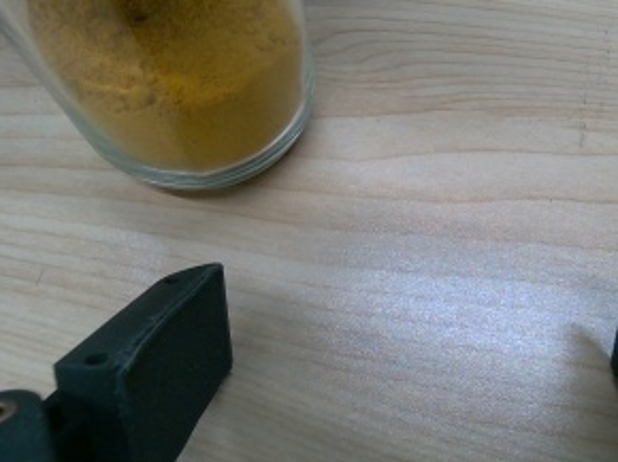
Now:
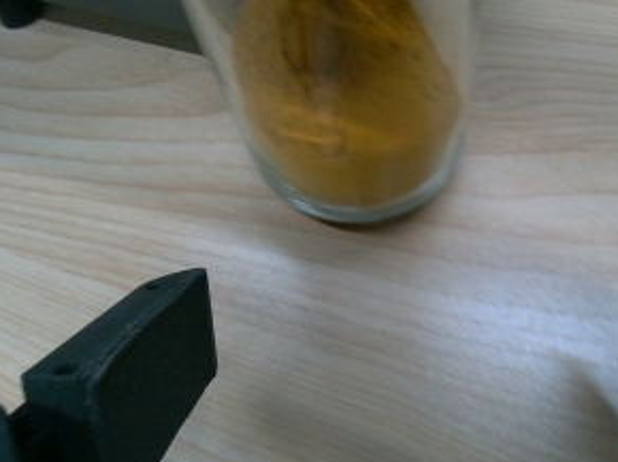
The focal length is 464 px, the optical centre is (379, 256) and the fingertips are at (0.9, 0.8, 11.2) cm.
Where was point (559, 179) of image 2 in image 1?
[421, 139]
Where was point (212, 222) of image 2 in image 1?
[45, 198]
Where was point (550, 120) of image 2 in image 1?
[415, 81]
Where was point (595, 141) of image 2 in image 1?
[459, 101]
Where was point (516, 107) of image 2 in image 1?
[381, 70]
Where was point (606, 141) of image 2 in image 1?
[470, 100]
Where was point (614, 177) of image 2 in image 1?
[477, 135]
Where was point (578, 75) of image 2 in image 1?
[444, 37]
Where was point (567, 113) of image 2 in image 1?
[432, 75]
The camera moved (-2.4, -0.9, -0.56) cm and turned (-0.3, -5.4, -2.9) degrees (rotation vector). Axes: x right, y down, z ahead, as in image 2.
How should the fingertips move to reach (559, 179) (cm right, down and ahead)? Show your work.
Match in image 1: (421, 139)
Lens distortion: small
With the camera's turn undone = (421, 139) rotated by (0.3, 5.4, 2.9) degrees = (472, 138)
Disparity in x = 472 - 559 = -87 px
Pixels from centre = 472 - 379 = 93 px
Depth = (focal length * move right - pixels from centre * move ahead) / disparity = (464 * (-2.4) - 93 * (-0.56)) / (-87) = (-1113.6 - (-52.08)) / (-87) = -1061.52 / (-87) = 12.2 cm
Right of the camera = (x - centre x) * depth / focal length = (559 - 379) * 12.2 / 464 = 4.7 cm
Down from the camera = (y - centre y) * depth / focal length = (179 - 256) * 12.2 / 464 = -2.0 cm
From the fingertips = (right, down, depth) - fingertips = (4.7, -2.0, 12.2) - (0.9, 0.8, 11.2) = (3.8, -2.8, 1.0) cm
Would closing now pinch that exact spot? no
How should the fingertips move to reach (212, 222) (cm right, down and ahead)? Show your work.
Match in image 1: (45, 198)
Lens distortion: small
With the camera's turn undone = (45, 198) rotated by (0.3, 5.4, 2.9) degrees = (110, 184)
Disparity in x = 110 - 212 = -102 px
Pixels from centre = 110 - 379 = -269 px
Depth = (focal length * move right - pixels from centre * move ahead) / disparity = (464 * (-2.4) - (-269) * (-0.56)) / (-102) = (-1113.6 - 150.64) / (-102) = -1264.24 / (-102) = 12.4 cm
Right of the camera = (x - centre x) * depth / focal length = (212 - 379) * 12.4 / 464 = -4.5 cm
Down from the camera = (y - centre y) * depth / focal length = (222 - 256) * 12.4 / 464 = -0.9 cm
From the fingertips = (right, down, depth) - fingertips = (-4.5, -0.9, 12.4) - (0.9, 0.8, 11.2) = (-5.4, -1.7, 1.2) cm
Would closing now pinch that exact spot? no
